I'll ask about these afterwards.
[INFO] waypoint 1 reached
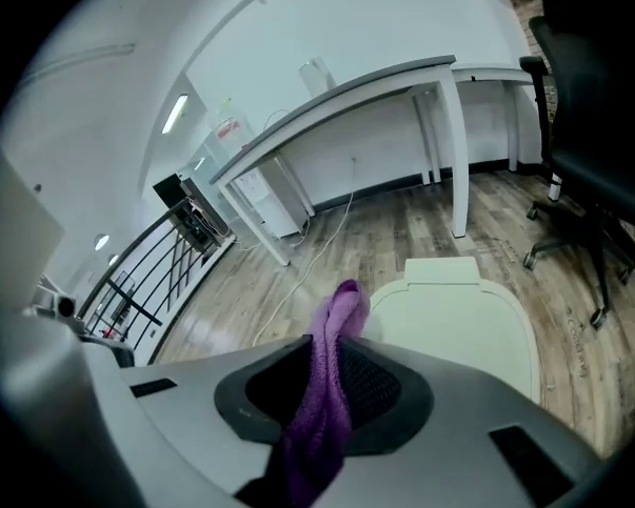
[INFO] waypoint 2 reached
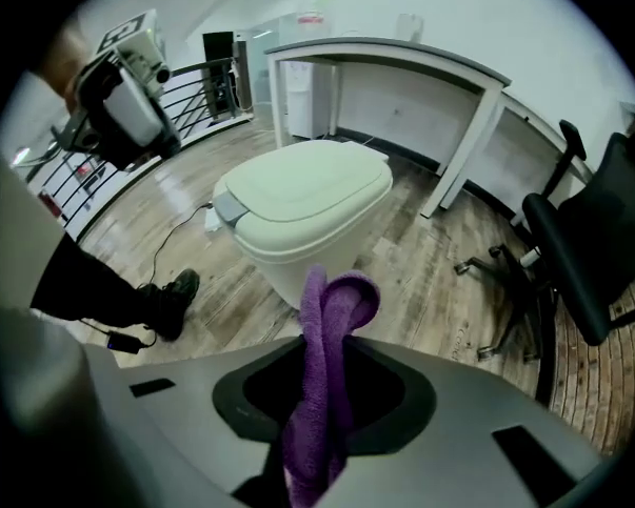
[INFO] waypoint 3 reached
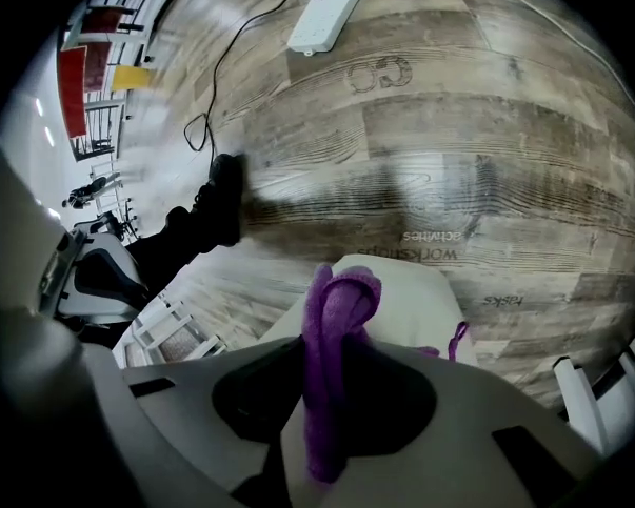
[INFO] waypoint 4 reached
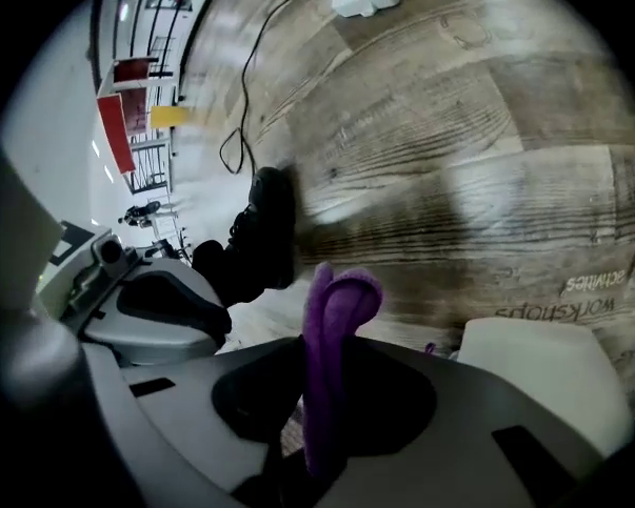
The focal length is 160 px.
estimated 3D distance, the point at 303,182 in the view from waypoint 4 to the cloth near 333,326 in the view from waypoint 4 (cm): 24.4
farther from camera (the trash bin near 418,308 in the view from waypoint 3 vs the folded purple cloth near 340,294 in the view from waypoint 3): trash bin
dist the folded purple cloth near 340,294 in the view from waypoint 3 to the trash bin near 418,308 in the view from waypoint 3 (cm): 12.9
